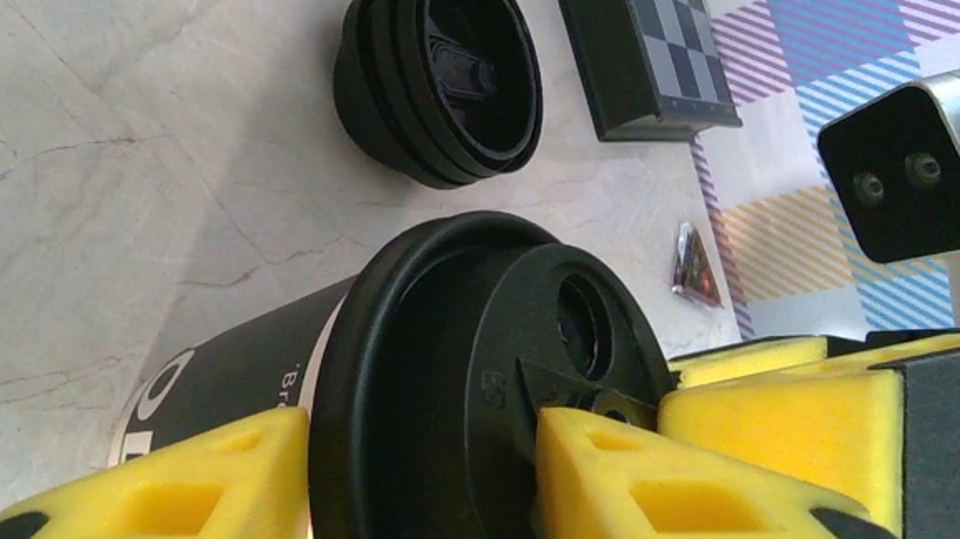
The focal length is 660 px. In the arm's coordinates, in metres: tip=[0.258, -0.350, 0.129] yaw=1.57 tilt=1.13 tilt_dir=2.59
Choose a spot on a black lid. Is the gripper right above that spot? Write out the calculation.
Black lid: at (478, 380)
Going straight down, the gripper lands at: (423, 445)
Gap right in the image ≈ 0.003 m
Gap up in the image ≈ 0.009 m
Image right, in the arm's axes = (cos(yaw), sin(yaw)) = (cos(1.57), sin(1.57)) = (0.001, 1.000)
Image up, in the arm's axes = (-sin(yaw), cos(yaw)) = (-1.000, 0.001)
Move = gap right * image right + gap up * image up = 0.003 * (0.001, 1.000) + 0.009 * (-1.000, 0.001) = (-0.009, 0.003) m
New position = tip + move = (0.258, -0.350) + (-0.009, 0.003) = (0.249, -0.347) m
Length of the move = sqrt((-0.009)^2 + 0.003^2) = 0.009 m
Lined up (within 0.02 m)? 0.009 < 0.02, so yes
